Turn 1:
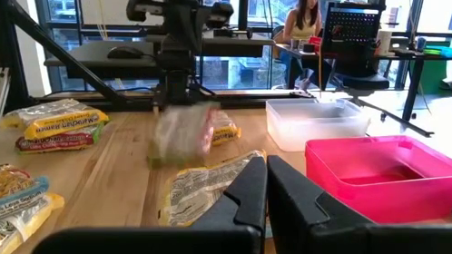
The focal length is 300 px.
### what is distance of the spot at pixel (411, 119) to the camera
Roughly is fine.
roughly 3.1 meters

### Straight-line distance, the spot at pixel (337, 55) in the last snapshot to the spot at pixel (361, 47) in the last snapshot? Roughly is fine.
roughly 0.2 meters

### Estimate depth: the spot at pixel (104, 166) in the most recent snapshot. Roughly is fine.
roughly 0.5 meters

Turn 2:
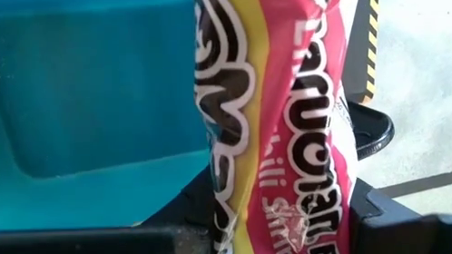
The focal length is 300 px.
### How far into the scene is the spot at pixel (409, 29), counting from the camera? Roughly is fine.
roughly 1.2 meters

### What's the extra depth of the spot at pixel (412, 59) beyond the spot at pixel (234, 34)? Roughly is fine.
roughly 1.1 meters

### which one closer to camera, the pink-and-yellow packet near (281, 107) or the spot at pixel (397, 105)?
the pink-and-yellow packet near (281, 107)

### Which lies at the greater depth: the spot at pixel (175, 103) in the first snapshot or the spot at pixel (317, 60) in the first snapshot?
the spot at pixel (317, 60) in the first snapshot

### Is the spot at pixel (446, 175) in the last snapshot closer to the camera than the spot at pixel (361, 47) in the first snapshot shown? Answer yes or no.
yes

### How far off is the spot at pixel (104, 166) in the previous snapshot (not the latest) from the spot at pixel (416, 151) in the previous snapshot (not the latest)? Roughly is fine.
roughly 0.5 meters

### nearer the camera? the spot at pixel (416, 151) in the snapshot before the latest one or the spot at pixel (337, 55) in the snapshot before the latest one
the spot at pixel (416, 151) in the snapshot before the latest one

